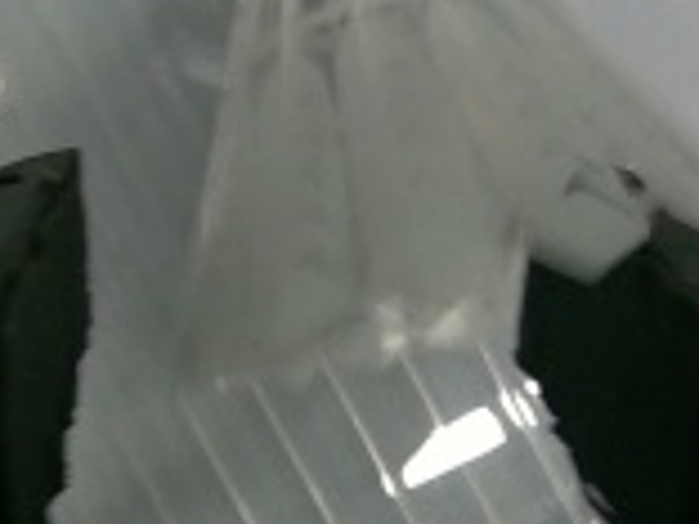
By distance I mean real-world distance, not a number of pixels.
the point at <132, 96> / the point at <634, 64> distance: 7.1 centimeters
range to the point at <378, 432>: 14.6 centimeters
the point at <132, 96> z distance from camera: 13.5 centimeters
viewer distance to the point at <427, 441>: 14.7 centimeters
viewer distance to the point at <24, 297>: 7.9 centimeters
